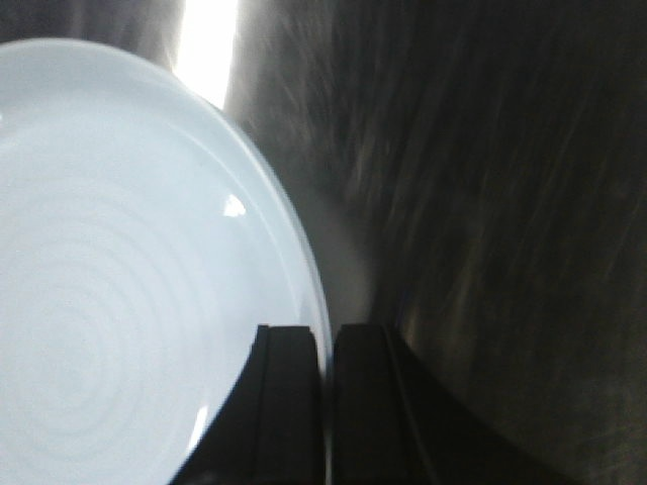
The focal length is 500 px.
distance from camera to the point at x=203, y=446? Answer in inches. 2.9 inches
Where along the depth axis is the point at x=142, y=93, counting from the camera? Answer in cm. 13.8 centimetres
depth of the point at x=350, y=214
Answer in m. 0.166 metres
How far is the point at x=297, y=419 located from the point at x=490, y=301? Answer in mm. 93 millimetres
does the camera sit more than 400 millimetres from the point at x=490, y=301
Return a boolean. false
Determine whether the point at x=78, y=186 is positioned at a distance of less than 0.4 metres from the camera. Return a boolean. true
